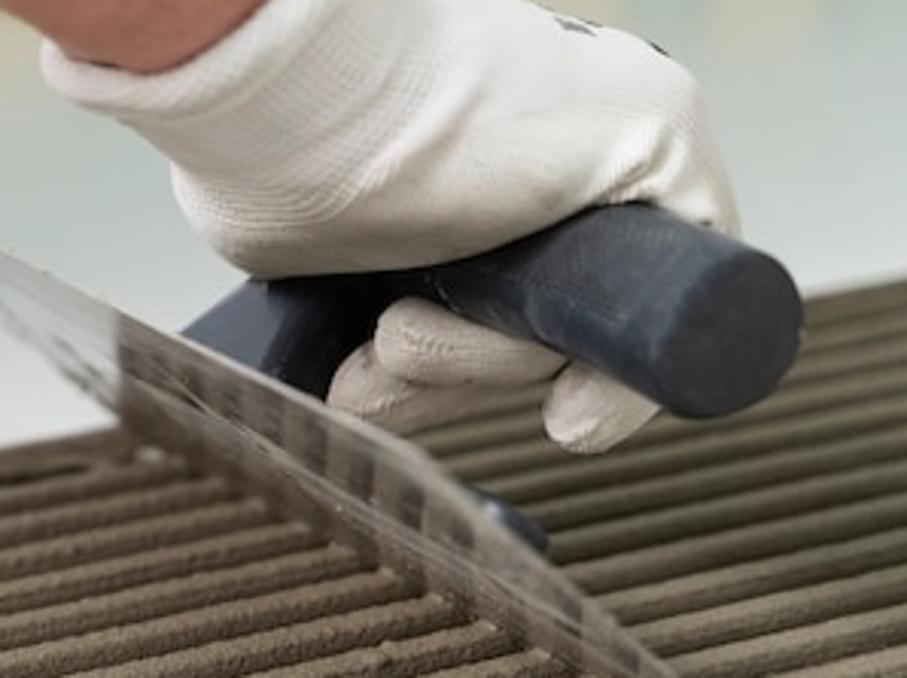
front-most of the notched trowel at (385,481), the surface at (601,518) = The notched trowel at (385,481)
camera range to the black rubber handle = 83.5 cm
the notched trowel at (385,481) distance from the black rubber handle at (564,302) = 5.7 cm
the surface at (467,618) range from camera = 93.1 cm
range to the surface at (336,646) = 92.2 cm
the surface at (330,366) observed depth = 92.1 cm
